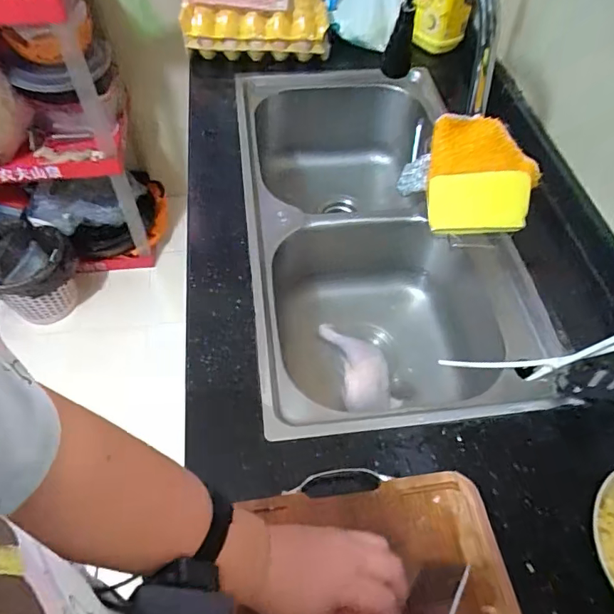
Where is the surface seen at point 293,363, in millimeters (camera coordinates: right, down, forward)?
(-24, 96, 814)

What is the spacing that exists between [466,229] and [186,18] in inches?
31.00

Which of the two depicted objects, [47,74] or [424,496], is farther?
[47,74]

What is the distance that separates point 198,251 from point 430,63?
759mm

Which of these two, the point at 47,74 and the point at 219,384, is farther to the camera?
the point at 47,74

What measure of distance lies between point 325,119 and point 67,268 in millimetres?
930

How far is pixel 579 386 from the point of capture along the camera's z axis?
1.897 feet

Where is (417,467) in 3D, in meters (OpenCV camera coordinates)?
(0.124, 0.179, 0.534)

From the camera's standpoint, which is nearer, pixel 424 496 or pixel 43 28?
pixel 424 496

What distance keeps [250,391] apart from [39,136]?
128.4cm

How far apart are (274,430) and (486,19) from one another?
55.5 cm

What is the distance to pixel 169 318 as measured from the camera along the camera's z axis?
165.1 centimetres

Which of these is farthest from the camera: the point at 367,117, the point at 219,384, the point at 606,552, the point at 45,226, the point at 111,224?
the point at 111,224

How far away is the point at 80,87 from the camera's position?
1.285m

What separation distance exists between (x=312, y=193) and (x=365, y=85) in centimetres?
25.8

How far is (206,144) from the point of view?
2.796ft

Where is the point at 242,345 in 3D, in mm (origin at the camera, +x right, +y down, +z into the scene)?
(-82, 48, 605)

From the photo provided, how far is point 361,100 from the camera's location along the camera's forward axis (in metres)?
1.074

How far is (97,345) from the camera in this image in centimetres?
158.8

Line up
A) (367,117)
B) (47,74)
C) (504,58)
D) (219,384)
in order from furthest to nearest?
(47,74)
(367,117)
(504,58)
(219,384)

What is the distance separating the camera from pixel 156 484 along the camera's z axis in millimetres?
353

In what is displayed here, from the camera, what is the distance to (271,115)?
3.584ft

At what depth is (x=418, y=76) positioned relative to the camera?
40.20 inches
